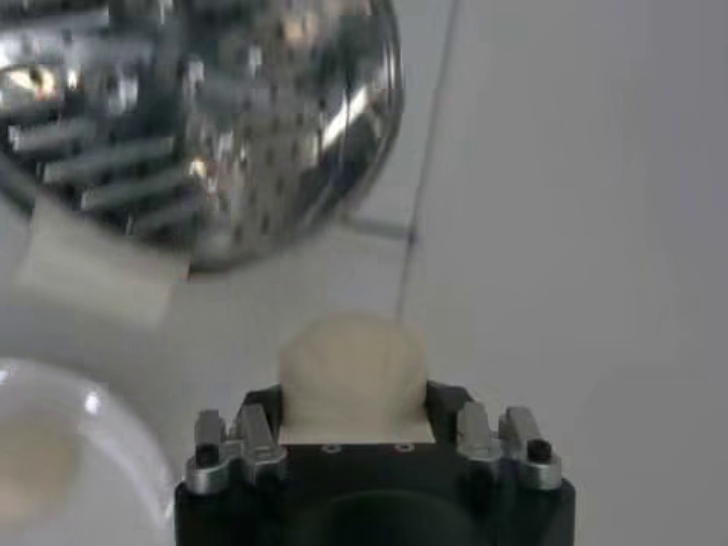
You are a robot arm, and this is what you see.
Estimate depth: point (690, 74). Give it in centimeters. around 75.4 cm
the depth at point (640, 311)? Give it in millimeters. around 714 mm
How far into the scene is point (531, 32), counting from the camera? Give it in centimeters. around 64.8 cm
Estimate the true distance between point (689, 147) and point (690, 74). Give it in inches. around 4.1 in
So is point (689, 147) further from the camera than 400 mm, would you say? yes
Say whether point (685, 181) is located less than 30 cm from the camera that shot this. no
